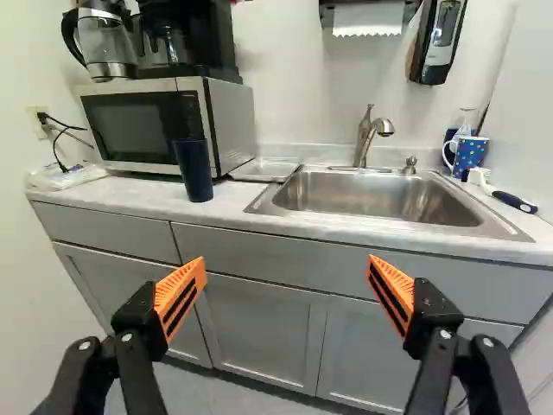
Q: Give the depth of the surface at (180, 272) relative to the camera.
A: 0.152 metres
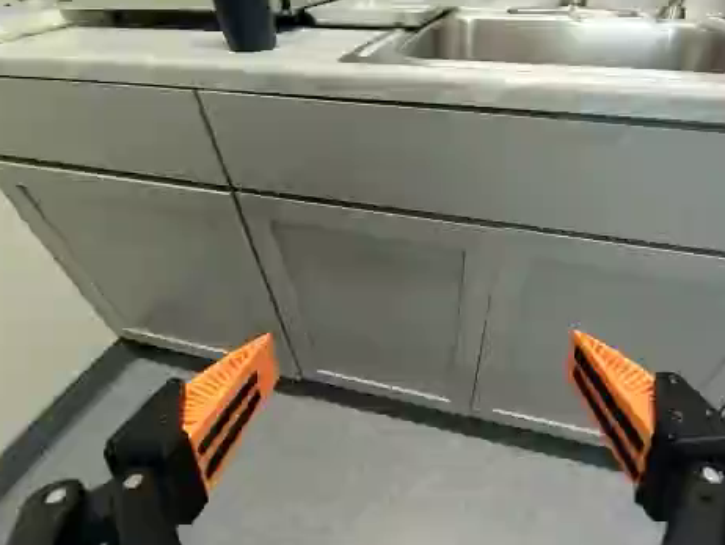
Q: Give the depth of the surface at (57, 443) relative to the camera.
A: 1.066 metres
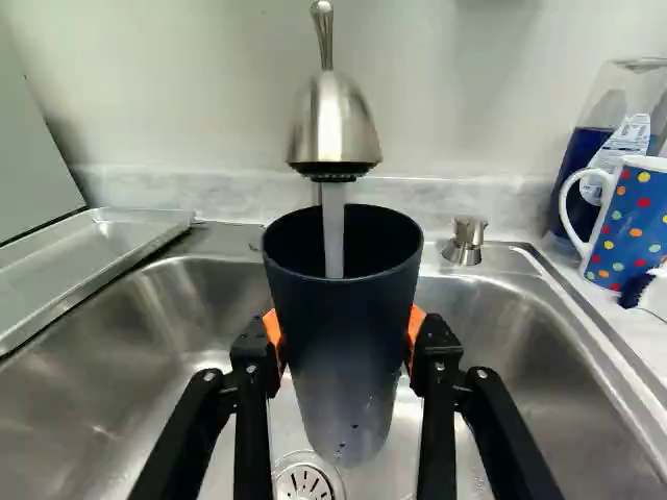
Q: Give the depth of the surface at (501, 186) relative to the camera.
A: 0.388 metres
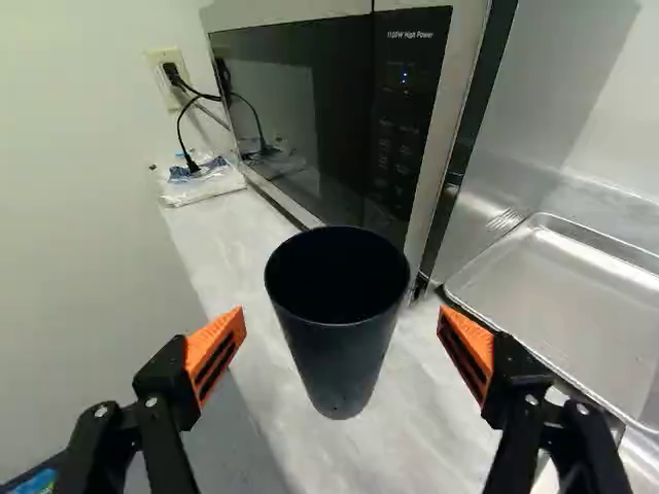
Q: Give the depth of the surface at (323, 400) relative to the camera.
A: 0.203 metres
